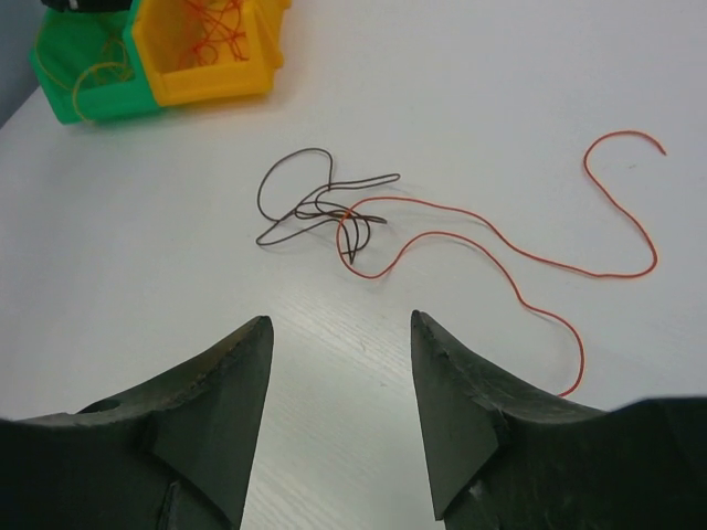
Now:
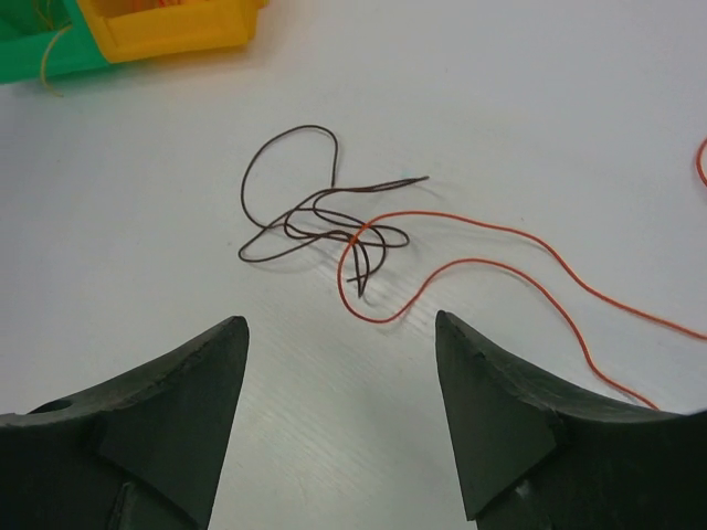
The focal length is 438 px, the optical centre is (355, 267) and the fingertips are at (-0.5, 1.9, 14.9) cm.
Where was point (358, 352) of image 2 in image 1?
[351, 304]
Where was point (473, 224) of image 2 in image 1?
[432, 207]
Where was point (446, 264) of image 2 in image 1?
[415, 237]
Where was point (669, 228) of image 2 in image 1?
[569, 203]
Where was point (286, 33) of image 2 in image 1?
[295, 85]
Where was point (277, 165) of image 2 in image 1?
[285, 177]
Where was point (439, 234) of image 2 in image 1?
[408, 219]
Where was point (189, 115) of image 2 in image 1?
[218, 145]
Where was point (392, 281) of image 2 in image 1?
[375, 253]
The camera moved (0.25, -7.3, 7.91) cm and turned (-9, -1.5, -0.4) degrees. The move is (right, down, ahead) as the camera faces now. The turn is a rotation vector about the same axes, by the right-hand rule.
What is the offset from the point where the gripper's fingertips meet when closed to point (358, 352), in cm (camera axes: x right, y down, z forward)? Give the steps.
In image 1: (351, 304)
Lens distortion: small
With the camera's turn undone = (351, 304) rotated by (9, 1.5, 0.4) degrees = (362, 235)
Disparity in y = 235 − 352 = -117 px
Pixels from centre = 235 − 267 = -32 px
Depth = (focal length × move down − pixels from centre × move ahead) / disparity = (438 × (-7.3) − (-32) × 7.91) / (-117) = (-3197.4 − (-253.12)) / (-117) = -2944.28 / (-117) = 25.2 cm
Right of the camera = (x − centre x) × depth / focal length = (358 − 355) × 25.2 / 438 = 0.2 cm
Down from the camera = (y − centre y) × depth / focal length = (352 − 267) × 25.2 / 438 = 4.9 cm
Offset = (right, down, depth) − fingertips = (0.2, 4.9, 25.2) − (-0.5, 1.9, 14.9) = (0.7, 3.0, 10.3) cm
Would the fingertips close on that exact spot? no
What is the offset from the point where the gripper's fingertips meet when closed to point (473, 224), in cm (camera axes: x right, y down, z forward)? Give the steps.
In image 1: (432, 207)
Lens distortion: small
With the camera's turn undone = (432, 207) rotated by (9, 1.5, 0.4) degrees = (447, 135)
Disparity in y = 135 − 224 = -89 px
Pixels from centre = 135 − 267 = -132 px
Depth = (focal length × move down − pixels from centre × move ahead) / disparity = (438 × (-7.3) − (-132) × 7.91) / (-89) = (-3197.4 − (-1044.12)) / (-89) = -2153.28 / (-89) = 24.2 cm
Right of the camera = (x − centre x) × depth / focal length = (473 − 355) × 24.2 / 438 = 6.5 cm
Down from the camera = (y − centre y) × depth / focal length = (224 − 267) × 24.2 / 438 = -2.4 cm
Offset = (right, down, depth) − fingertips = (6.5, -2.4, 24.2) − (-0.5, 1.9, 14.9) = (7.0, -4.3, 9.3) cm
Would the fingertips close on that exact spot? no
